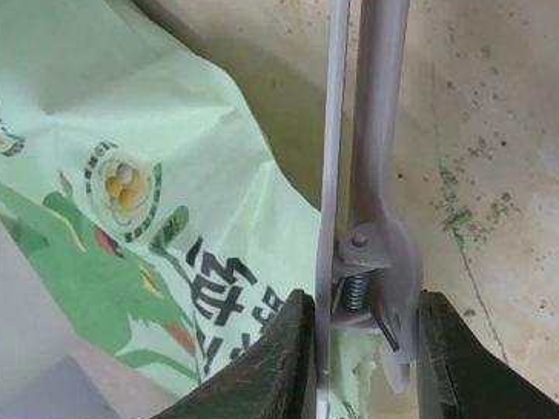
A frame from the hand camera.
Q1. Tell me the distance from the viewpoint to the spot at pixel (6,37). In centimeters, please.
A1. 25.8

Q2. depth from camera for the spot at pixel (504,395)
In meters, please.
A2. 0.084

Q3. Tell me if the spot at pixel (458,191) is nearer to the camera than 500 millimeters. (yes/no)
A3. Yes

